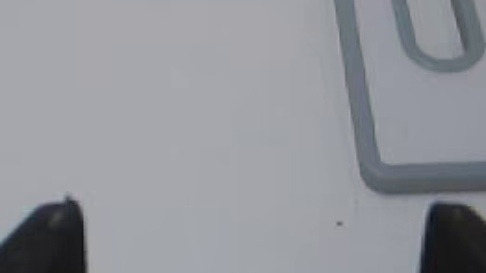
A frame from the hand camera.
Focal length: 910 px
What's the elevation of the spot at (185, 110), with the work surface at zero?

Its height is 0.0 cm.

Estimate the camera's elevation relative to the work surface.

The camera is at 34.3 cm.

